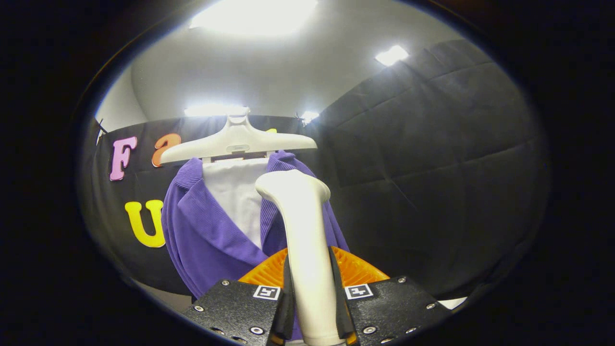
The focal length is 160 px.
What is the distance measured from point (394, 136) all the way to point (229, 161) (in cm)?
61.4

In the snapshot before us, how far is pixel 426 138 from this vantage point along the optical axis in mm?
456

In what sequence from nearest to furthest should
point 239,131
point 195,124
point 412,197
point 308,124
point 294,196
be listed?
point 294,196, point 239,131, point 412,197, point 195,124, point 308,124

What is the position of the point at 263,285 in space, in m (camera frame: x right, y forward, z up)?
(-0.026, 0.064, -0.066)

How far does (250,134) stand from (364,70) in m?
0.77

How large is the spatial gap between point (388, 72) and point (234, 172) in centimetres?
80.4

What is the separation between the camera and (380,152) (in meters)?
0.65

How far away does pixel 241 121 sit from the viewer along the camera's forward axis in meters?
0.32

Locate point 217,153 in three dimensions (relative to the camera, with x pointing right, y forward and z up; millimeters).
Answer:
(-196, 282, 63)

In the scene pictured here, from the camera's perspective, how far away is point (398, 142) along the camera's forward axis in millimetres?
569

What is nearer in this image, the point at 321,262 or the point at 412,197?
the point at 321,262

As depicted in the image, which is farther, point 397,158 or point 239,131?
point 397,158

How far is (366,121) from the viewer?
0.69 metres

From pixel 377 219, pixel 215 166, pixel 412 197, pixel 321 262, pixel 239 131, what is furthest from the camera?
pixel 377 219

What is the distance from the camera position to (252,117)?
107.2 centimetres

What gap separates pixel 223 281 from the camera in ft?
0.19

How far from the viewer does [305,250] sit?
0.11 metres

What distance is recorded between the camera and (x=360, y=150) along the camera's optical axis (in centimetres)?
75.2

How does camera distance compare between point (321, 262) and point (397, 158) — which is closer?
point (321, 262)

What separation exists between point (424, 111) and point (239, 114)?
632 mm

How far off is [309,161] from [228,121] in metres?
0.82

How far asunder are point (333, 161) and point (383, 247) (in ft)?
2.05

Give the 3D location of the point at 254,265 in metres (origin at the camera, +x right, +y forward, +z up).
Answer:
(-0.093, 0.208, -0.161)
